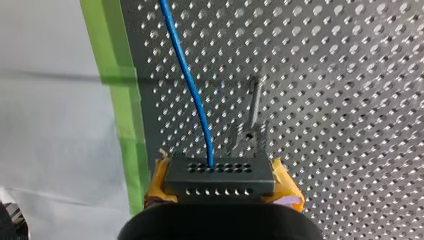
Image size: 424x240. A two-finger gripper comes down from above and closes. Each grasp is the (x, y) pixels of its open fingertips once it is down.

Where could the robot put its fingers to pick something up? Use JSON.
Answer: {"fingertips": [[244, 141], [274, 120]]}

